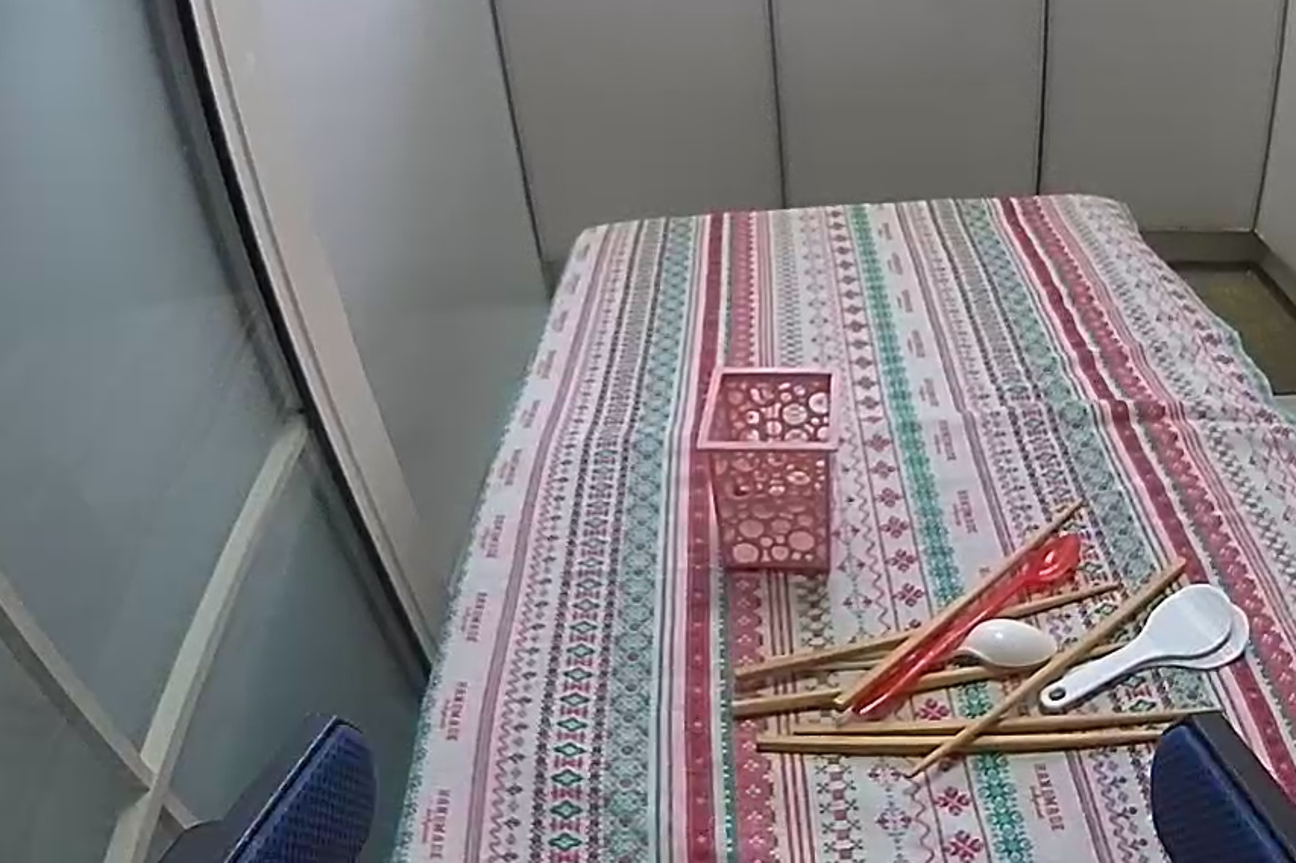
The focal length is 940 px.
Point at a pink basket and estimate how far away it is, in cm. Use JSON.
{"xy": [750, 454], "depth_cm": 51.6}
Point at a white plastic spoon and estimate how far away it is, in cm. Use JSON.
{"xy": [1196, 633], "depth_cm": 50.3}
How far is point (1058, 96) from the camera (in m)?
1.30
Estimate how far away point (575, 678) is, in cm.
51.5
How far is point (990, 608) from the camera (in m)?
0.53
